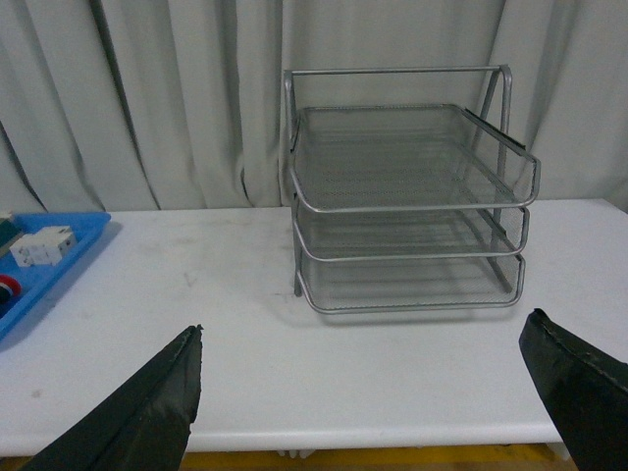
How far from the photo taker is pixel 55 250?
1.916 feet

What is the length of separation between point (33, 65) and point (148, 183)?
242mm

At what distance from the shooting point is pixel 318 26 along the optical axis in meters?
0.592

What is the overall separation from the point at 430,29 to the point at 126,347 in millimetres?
621

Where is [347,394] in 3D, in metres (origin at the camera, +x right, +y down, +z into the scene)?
(0.034, 0.158, 0.397)

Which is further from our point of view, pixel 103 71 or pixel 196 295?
pixel 103 71

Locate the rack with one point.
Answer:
(408, 195)

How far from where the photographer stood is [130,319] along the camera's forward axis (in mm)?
499

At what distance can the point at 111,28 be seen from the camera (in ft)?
1.884

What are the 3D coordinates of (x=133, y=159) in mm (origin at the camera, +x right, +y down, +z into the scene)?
(-321, -144, 692)

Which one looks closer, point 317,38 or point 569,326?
point 569,326

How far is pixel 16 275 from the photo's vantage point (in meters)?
0.582

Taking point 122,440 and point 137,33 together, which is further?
point 137,33

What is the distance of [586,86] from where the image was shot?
629 millimetres

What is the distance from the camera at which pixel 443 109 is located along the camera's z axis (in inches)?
26.11

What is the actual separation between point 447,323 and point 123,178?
0.605 m

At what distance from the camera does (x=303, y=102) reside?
658mm

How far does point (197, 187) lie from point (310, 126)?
0.238 m
